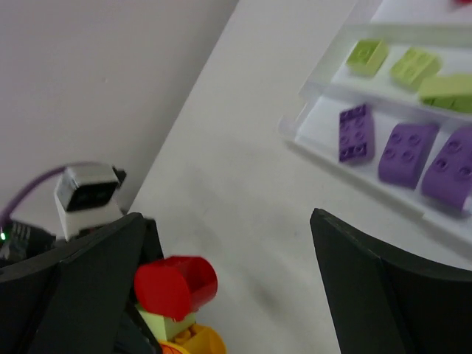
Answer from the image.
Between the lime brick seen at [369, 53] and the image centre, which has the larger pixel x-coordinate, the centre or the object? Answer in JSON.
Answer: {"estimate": "the object"}
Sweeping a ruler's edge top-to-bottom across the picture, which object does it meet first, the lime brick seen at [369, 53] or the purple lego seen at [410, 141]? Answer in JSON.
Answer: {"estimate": "the lime brick"}
